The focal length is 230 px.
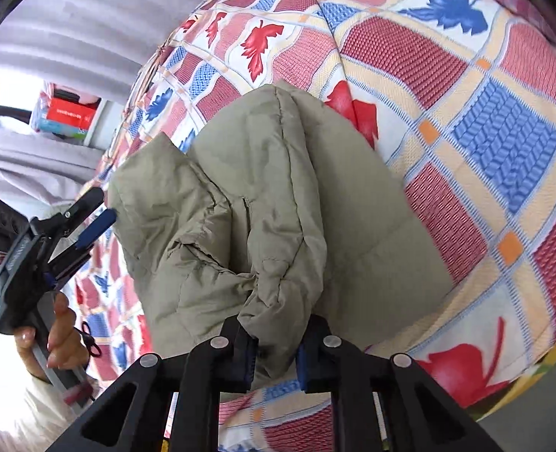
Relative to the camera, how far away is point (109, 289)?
0.634 metres

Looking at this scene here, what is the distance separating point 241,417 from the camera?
0.696 feet

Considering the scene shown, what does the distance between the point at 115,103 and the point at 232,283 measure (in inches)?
52.88

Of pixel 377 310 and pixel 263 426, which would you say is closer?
pixel 377 310

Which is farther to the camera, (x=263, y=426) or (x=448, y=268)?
(x=263, y=426)

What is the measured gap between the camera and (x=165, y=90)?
22.63 inches

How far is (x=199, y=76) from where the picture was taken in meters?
0.472

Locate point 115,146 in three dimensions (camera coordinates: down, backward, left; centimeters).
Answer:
(-34.1, -75.4, 66.9)

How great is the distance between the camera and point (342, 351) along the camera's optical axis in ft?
0.229

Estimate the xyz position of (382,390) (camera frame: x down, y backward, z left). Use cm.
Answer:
(5.6, -6.0, -3.7)

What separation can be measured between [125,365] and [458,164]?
0.905 m

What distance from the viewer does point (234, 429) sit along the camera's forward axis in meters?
0.211

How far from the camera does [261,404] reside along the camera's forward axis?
0.203 metres

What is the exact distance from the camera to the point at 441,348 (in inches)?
4.37

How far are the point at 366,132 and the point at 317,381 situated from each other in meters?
0.202

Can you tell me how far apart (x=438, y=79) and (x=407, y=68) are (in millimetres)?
32

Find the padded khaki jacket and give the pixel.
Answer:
(265,208)

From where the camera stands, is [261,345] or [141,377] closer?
[141,377]
